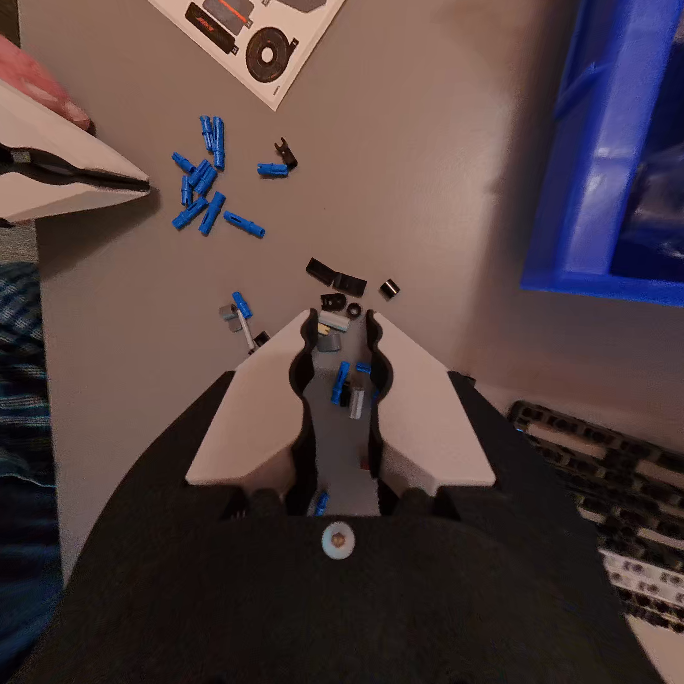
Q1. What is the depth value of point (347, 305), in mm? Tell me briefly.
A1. Estimated at 158 millimetres.

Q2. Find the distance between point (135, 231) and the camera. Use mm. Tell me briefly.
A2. About 175 millimetres from the camera.

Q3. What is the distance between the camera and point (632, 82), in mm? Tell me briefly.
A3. Estimated at 80 millimetres.

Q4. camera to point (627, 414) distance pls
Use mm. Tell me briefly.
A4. I'd say 138 millimetres.

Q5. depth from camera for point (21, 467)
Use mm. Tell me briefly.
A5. 212 millimetres from the camera.

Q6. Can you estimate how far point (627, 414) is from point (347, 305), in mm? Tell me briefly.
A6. I get 147 millimetres.

